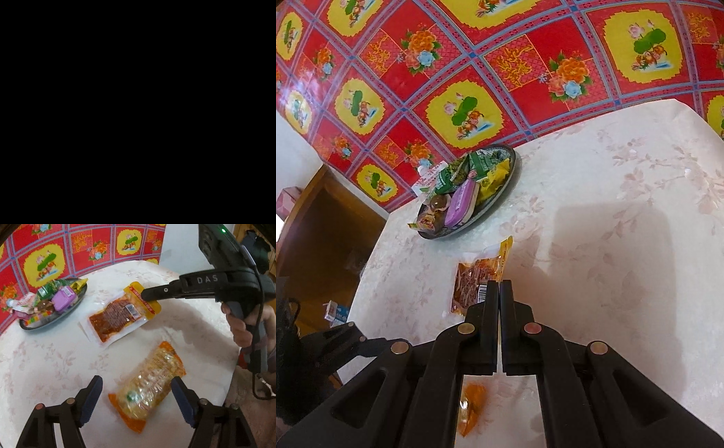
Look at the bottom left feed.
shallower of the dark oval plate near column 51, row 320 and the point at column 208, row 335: The dark oval plate near column 51, row 320.
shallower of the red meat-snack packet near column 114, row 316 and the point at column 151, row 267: The red meat-snack packet near column 114, row 316.
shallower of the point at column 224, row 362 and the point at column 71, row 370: The point at column 71, row 370.
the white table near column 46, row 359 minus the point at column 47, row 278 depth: -87 mm.
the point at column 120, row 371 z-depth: 137 mm.
